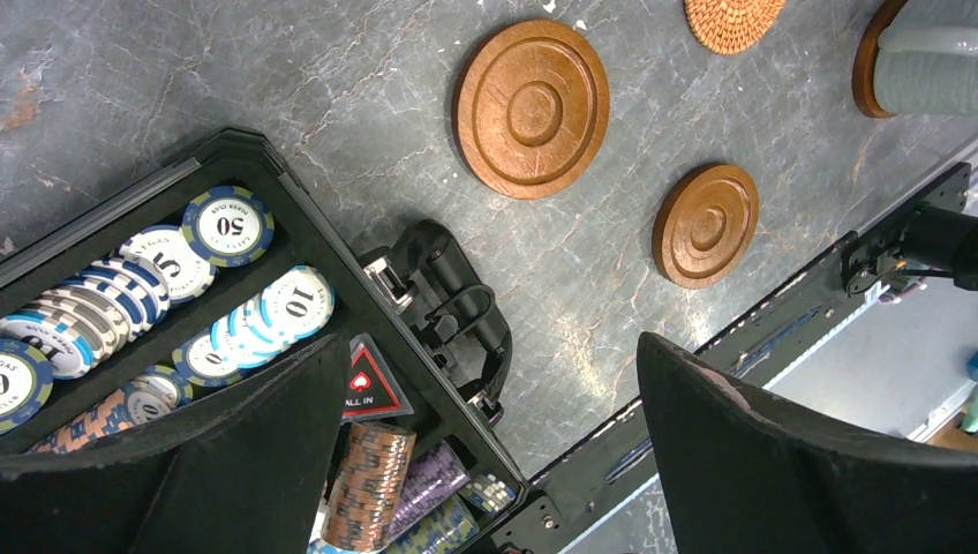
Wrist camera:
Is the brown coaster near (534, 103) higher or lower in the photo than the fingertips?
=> higher
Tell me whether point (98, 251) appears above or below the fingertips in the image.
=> above
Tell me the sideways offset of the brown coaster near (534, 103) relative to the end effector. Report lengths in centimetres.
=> right 2.7 cm
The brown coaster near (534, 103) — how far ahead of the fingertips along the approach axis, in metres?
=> approx. 0.208 m
